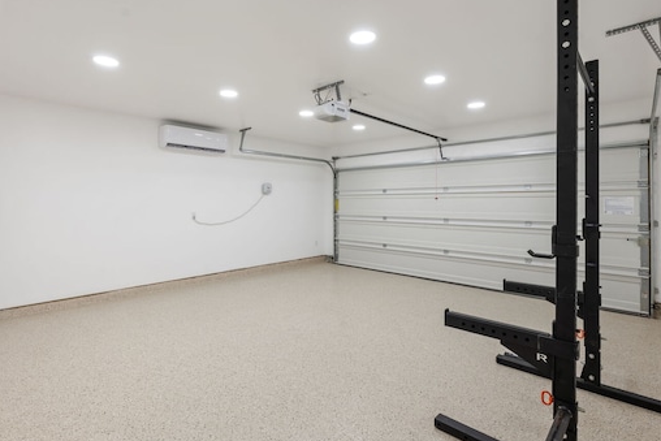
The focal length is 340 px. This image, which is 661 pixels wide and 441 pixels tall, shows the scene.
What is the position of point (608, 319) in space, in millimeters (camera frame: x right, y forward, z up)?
(2909, 3847, -1030)

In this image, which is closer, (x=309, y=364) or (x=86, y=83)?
(x=309, y=364)

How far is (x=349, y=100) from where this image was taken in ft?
11.7

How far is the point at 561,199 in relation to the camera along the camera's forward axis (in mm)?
1453

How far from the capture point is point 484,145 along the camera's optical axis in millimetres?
5102

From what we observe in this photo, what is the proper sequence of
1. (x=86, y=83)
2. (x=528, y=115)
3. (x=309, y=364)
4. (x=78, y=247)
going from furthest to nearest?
(x=528, y=115) → (x=78, y=247) → (x=86, y=83) → (x=309, y=364)

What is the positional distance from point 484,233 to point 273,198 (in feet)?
11.3

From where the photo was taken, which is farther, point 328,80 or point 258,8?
point 328,80

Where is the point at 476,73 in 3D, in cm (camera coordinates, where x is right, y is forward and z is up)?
(129, 307, 131)

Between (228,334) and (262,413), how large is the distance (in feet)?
4.16

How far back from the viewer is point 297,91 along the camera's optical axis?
135 inches

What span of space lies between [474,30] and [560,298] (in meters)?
1.75

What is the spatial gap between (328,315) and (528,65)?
2.97 meters

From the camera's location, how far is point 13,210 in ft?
11.1

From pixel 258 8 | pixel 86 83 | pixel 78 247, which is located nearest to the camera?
pixel 258 8

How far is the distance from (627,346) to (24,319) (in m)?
5.67

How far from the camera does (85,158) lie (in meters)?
3.87

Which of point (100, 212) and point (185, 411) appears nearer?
point (185, 411)

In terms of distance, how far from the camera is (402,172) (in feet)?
19.6

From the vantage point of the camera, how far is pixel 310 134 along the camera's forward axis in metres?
5.63

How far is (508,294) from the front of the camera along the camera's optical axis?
15.8 ft

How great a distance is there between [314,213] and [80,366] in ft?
15.8

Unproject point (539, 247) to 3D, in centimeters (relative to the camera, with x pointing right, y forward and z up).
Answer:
(274, 473, -35)
